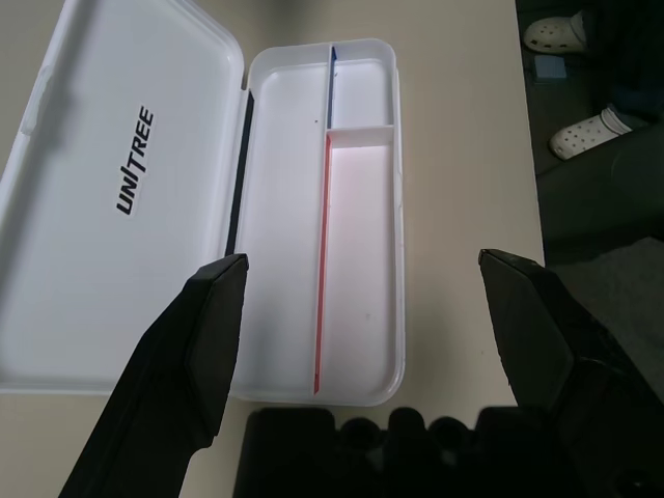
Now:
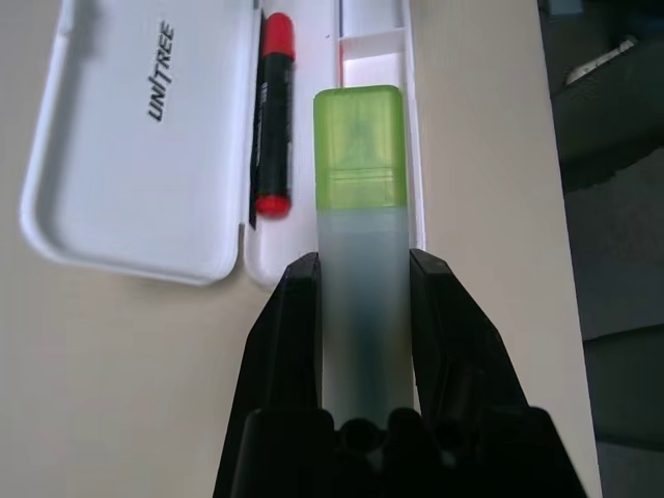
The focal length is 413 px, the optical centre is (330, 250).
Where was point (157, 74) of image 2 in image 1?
[130, 162]
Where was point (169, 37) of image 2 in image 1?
[147, 123]
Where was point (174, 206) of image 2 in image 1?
[135, 309]
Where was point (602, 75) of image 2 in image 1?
[586, 162]
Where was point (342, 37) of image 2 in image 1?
[331, 128]
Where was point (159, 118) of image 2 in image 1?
[128, 212]
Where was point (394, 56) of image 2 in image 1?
[382, 149]
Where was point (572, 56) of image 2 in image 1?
[555, 119]
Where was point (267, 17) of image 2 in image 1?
[254, 100]
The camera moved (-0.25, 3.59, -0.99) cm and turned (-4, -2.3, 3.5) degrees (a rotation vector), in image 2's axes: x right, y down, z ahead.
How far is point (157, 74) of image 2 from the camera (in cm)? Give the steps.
Match in image 1: (130, 162)
Lens distortion: small
With the camera's turn undone = (130, 162) rotated by (4, 2.3, -3.5) degrees = (141, 145)
Parallax in y = 145 - 74 = 71 px
Pixels from centre = 145 - 250 = -105 px
Depth = (focal length * move down - pixels from centre * move ahead) / parallax = (413 * 3.59 - (-105) * (-0.99)) / 71 = (1482.67 - 103.95) / 71 = 1378.72 / 71 = 19.4 cm
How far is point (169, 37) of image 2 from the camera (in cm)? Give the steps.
Match in image 1: (147, 123)
Lens distortion: small
With the camera's turn undone = (147, 123) rotated by (4, 2.3, -3.5) degrees = (154, 104)
Parallax in y = 104 - 37 = 67 px
Pixels from centre = 104 - 250 = -146 px
Depth = (focal length * move down - pixels from centre * move ahead) / parallax = (413 * 3.59 - (-146) * (-0.99)) / 67 = (1482.67 - 144.54) / 67 = 1338.13 / 67 = 20.0 cm
